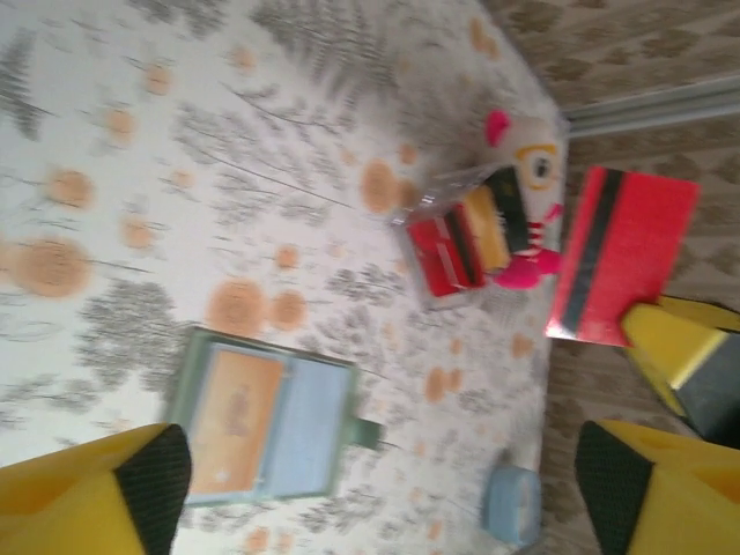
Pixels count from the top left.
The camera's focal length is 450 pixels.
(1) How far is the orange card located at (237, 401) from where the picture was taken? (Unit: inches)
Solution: Around 11.4 in
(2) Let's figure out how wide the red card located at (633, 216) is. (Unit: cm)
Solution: Around 5.3 cm
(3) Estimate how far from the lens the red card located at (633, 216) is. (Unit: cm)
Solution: Around 21.1 cm
